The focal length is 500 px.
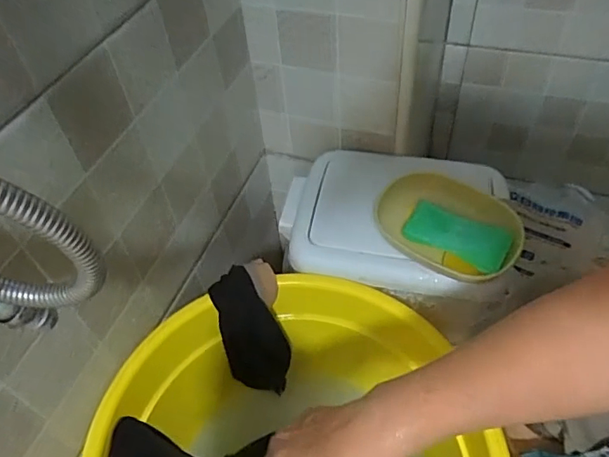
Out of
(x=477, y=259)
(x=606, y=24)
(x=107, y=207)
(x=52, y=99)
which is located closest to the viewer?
(x=52, y=99)

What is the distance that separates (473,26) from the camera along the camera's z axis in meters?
0.889

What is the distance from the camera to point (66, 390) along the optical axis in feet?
1.449

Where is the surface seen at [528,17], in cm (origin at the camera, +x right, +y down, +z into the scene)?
(38.1, -35.9, 85.3)

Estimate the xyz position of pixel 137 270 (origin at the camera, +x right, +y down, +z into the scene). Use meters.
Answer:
(-0.167, 0.042, 0.501)

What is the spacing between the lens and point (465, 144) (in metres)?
1.034

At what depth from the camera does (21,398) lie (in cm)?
39.6

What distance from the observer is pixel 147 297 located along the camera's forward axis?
531mm

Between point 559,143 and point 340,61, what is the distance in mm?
605

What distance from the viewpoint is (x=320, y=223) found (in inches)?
22.77

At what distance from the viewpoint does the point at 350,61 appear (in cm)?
57.5

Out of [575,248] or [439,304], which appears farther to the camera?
[575,248]

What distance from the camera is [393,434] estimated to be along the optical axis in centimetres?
31.0

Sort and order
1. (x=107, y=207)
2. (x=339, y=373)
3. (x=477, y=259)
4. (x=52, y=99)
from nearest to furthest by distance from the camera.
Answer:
(x=52, y=99)
(x=107, y=207)
(x=477, y=259)
(x=339, y=373)

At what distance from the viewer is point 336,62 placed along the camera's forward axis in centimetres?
58.3

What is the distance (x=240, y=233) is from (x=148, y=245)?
0.203 m

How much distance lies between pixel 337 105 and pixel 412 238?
0.207 m

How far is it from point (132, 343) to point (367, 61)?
399mm

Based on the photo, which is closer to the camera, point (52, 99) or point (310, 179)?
point (52, 99)

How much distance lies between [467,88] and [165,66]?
2.213 ft

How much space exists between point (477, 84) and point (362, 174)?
452 mm

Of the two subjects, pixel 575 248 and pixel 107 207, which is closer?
pixel 107 207

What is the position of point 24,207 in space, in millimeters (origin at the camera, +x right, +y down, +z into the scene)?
(-119, -9, 213)
